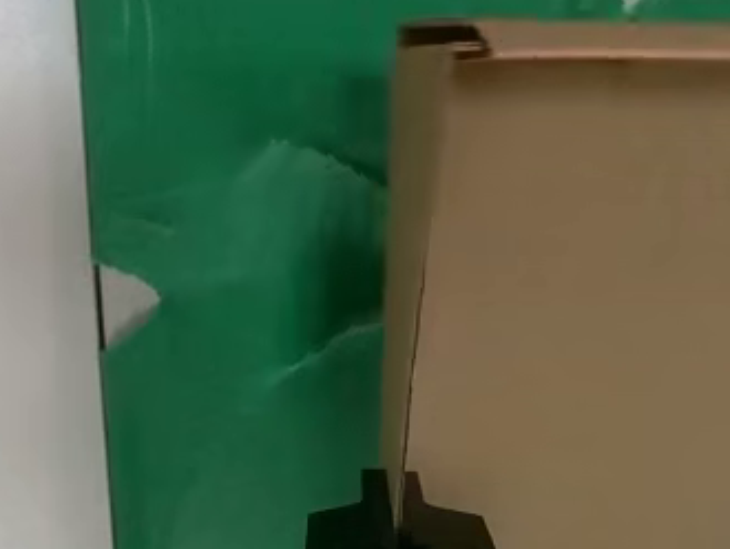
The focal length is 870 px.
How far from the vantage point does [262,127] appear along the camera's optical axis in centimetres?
24.9

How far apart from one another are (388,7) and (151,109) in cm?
7.6

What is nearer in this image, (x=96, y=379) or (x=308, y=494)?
(x=96, y=379)

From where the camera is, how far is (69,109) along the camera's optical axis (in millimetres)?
230

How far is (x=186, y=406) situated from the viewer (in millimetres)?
266

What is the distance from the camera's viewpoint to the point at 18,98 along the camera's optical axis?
8.86 inches

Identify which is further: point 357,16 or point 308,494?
point 308,494

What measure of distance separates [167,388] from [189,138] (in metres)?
0.08

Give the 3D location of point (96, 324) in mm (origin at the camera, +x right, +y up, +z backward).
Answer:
(-78, -14, -250)

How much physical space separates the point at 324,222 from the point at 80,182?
72 millimetres

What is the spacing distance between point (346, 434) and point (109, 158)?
11.8 centimetres

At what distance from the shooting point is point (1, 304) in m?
0.24

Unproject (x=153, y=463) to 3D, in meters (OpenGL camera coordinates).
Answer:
(-0.065, -0.057, -0.268)

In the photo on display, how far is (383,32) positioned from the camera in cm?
25.3

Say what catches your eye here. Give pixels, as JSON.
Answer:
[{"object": "paper box", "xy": [700, 337]}]

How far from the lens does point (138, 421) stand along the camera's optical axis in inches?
10.34

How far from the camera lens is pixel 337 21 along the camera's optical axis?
0.25m
